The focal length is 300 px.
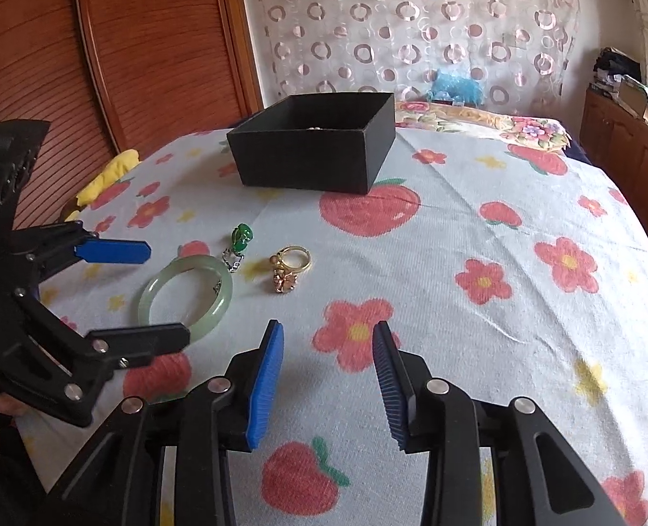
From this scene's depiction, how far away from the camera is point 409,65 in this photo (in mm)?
1638

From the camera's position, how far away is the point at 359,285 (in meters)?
0.171

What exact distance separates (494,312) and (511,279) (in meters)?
0.030

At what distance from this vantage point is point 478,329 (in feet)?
0.450

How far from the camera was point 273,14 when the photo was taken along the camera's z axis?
63.54 inches

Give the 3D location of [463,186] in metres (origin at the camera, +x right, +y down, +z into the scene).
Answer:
(0.120, -0.066, 0.230)

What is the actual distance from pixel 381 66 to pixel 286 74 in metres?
0.755

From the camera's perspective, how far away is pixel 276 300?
0.561ft

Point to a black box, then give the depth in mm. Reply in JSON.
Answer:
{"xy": [315, 149], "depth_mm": 219}

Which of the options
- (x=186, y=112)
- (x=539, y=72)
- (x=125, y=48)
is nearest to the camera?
(x=125, y=48)

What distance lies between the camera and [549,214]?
191 mm

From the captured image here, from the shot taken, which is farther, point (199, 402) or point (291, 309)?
point (291, 309)

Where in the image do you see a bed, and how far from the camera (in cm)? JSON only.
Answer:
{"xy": [498, 239], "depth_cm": 18.0}

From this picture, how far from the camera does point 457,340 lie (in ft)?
0.444

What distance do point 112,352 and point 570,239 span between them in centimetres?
29.3

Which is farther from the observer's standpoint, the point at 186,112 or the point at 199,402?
the point at 186,112

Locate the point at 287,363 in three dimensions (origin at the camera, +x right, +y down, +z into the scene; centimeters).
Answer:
(-1.8, 5.0, 14.1)

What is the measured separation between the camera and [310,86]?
1.993 metres

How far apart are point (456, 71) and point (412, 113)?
885 mm
